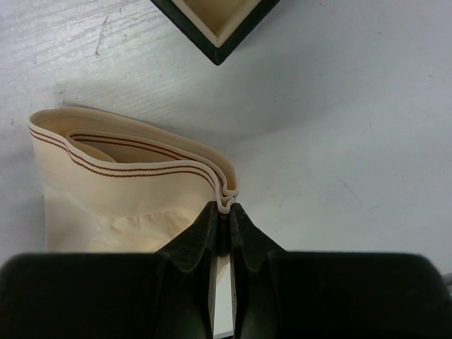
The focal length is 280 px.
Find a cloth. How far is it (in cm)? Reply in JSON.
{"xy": [128, 183], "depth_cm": 15.1}
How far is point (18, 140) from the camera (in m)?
0.17
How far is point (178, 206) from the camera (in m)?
0.16
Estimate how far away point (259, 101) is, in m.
0.18
